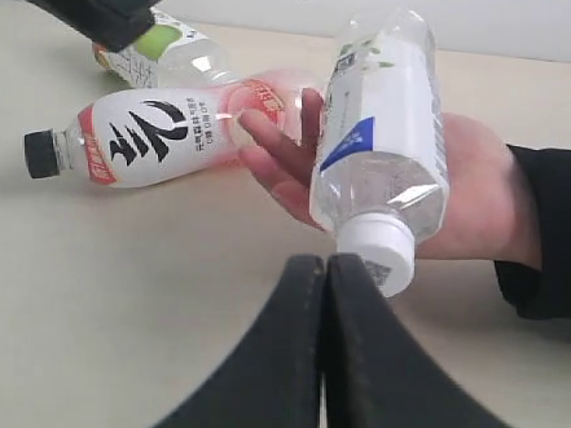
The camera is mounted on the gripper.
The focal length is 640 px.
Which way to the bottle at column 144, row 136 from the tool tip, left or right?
left
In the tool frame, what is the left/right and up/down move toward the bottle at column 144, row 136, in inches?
left by 4.5 in, then down by 3.1 in
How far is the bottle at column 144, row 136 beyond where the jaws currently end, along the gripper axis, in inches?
11.3 in
